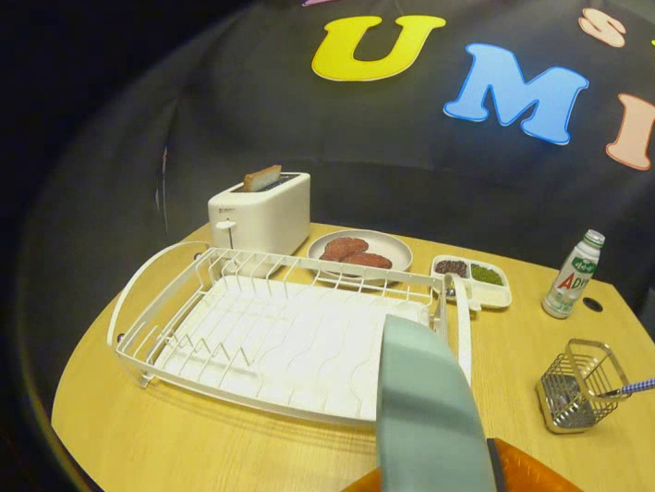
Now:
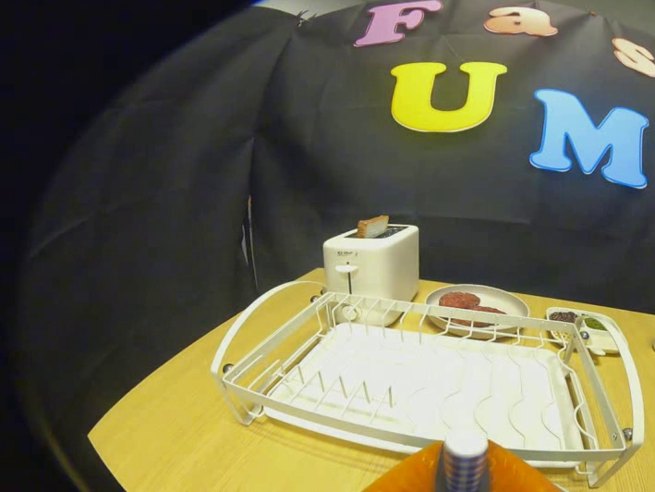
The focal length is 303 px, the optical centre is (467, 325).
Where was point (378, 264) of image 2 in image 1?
[256, 218]
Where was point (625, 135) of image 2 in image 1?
[557, 93]
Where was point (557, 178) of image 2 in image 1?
[471, 127]
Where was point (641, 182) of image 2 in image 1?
[563, 139]
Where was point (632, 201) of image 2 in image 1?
[549, 156]
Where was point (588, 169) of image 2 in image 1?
[505, 121]
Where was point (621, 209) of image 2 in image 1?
[535, 163]
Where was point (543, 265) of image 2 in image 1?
[442, 214]
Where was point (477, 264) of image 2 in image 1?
[376, 208]
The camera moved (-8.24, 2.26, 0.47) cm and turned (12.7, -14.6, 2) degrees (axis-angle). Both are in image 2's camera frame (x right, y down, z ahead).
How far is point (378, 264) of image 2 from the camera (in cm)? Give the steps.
Match in image 1: (256, 218)
Lens distortion: too large to triangulate
Depth by eye: about 43.5 cm
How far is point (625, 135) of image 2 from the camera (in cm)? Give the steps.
Match in image 1: (557, 93)
Lens distortion: too large to triangulate
Depth by eye: about 60.9 cm
